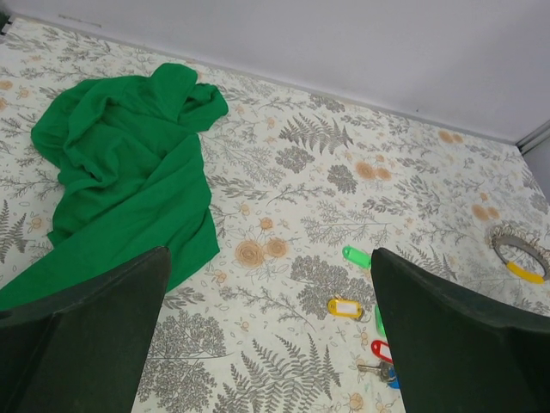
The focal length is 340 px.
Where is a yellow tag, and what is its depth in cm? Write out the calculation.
Location: (339, 307)
Edge pixels: (327, 306), (361, 309)
Apparent size = sqrt((361 - 327)^2 + (309 - 306)^2) = 34 px
Actual size ≈ 4.8 cm
Distance = focal length * actual size / apparent size = 340 * 4.8 / 34 = 48.0 cm
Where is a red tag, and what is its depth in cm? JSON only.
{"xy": [381, 348], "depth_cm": 43.7}
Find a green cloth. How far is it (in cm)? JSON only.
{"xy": [119, 135], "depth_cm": 41.1}
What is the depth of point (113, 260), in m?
0.35
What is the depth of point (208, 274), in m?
0.41
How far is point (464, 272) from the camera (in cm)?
56.3
